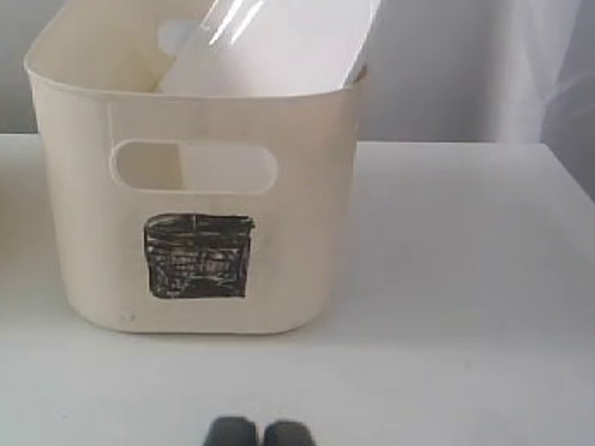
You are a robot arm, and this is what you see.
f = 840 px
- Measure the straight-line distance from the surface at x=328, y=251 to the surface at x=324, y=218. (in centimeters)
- About 2.6 cm
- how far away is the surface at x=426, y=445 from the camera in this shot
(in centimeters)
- About 39.0 cm
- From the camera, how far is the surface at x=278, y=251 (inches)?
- About 16.8 in
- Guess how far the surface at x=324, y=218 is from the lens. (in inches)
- About 16.9 in
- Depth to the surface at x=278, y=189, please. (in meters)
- About 0.404 m
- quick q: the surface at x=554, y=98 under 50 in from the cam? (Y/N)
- Y
